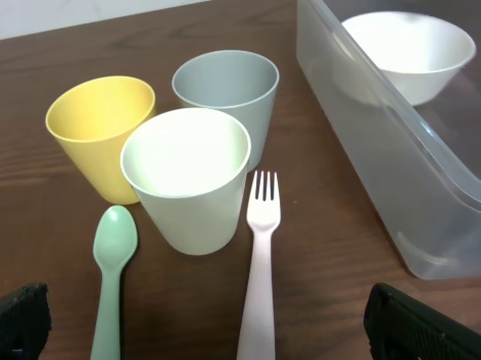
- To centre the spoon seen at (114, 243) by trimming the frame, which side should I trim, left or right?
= right
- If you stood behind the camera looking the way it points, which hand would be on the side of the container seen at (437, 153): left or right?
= right
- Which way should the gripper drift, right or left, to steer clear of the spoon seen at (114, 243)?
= right
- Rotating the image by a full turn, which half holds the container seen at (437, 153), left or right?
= right
